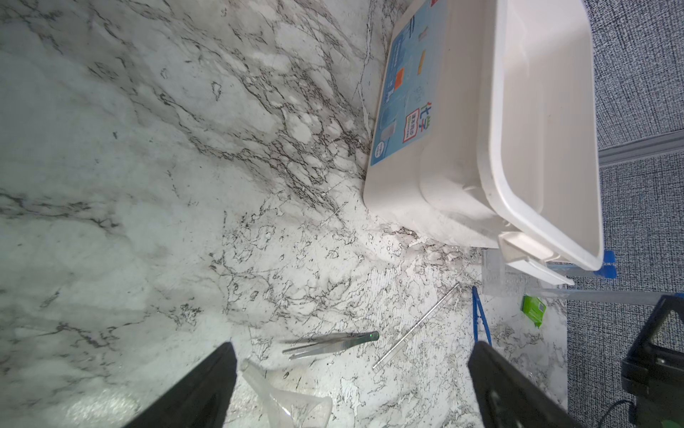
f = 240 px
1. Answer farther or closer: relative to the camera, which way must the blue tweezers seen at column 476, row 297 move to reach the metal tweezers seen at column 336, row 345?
Closer.
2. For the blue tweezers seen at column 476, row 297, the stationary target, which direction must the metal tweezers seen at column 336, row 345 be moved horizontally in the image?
Right.
